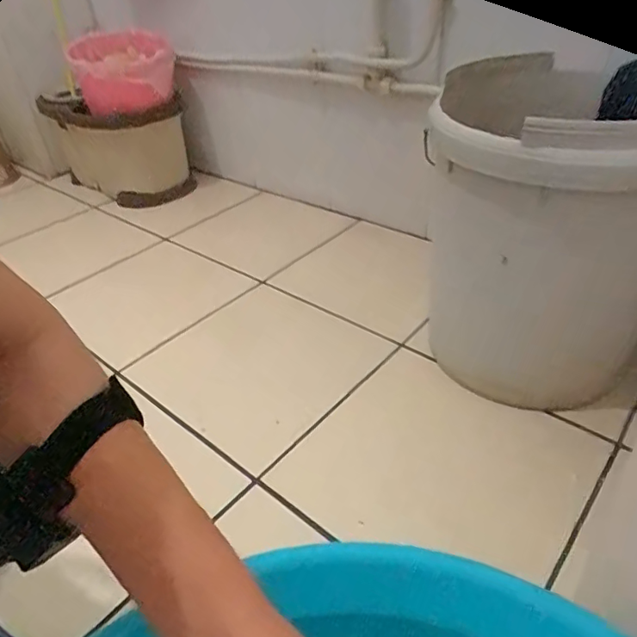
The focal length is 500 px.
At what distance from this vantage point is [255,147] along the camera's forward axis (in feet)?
4.369

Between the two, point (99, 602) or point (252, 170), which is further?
point (252, 170)

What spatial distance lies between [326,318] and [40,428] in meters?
0.636

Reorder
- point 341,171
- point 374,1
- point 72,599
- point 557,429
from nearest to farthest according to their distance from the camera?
point 72,599, point 557,429, point 374,1, point 341,171

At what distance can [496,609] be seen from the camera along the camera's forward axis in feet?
1.039

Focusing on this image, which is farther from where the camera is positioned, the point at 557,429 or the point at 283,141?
the point at 283,141

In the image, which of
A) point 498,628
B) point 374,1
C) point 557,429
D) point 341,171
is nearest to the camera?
point 498,628

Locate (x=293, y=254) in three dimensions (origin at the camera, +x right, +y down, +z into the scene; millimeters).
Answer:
(-72, -181, 1421)

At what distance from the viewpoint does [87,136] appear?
1370mm

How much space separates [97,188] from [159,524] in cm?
134.1

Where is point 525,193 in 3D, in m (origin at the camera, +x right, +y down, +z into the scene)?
(0.212, -0.128, 0.517)

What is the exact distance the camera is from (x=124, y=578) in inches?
10.29

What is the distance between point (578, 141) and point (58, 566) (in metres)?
0.642

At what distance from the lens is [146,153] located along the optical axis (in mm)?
1373

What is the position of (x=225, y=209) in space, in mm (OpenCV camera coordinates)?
(-271, -316, 1463)

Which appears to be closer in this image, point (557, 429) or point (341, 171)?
point (557, 429)

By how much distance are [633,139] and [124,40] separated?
1.221 meters

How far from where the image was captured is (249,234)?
146.4 cm

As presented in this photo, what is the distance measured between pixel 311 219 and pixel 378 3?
596 millimetres

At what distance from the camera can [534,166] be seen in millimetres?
451

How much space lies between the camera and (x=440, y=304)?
1191 millimetres

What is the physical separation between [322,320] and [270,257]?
0.608 m

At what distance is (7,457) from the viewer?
0.911 ft
